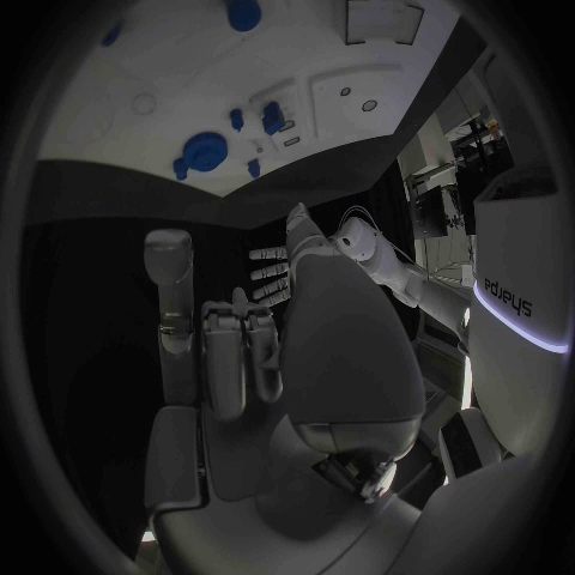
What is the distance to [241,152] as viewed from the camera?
21.3 cm

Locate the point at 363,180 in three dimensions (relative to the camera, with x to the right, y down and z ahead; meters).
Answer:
(0.271, -0.288, 0.461)

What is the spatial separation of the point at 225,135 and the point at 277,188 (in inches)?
9.26

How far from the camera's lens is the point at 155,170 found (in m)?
0.16

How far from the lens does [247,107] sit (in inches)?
5.35

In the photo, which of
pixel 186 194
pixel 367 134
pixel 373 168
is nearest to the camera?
pixel 367 134

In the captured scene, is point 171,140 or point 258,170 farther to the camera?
point 258,170

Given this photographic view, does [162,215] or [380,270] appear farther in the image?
[380,270]

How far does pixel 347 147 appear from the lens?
0.26 m

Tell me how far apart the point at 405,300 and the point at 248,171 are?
534 mm

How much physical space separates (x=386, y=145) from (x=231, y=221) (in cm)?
47.8

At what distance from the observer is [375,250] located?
35.9 centimetres

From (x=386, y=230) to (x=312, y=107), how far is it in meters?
1.27

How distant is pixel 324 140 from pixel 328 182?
22.3 cm

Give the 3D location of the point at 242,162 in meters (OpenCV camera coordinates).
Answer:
(-0.069, -0.169, 0.238)

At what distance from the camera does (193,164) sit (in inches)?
6.89

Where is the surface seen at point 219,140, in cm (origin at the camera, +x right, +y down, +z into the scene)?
(-8.1, -14.9, 16.4)

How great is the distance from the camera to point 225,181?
275mm

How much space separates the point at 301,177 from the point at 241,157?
0.609ft

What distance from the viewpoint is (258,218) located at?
59.2cm

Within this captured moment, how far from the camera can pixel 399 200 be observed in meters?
1.05

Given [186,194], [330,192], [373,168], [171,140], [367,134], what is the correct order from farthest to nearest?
[330,192] → [373,168] → [186,194] → [367,134] → [171,140]

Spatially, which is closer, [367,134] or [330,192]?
[367,134]
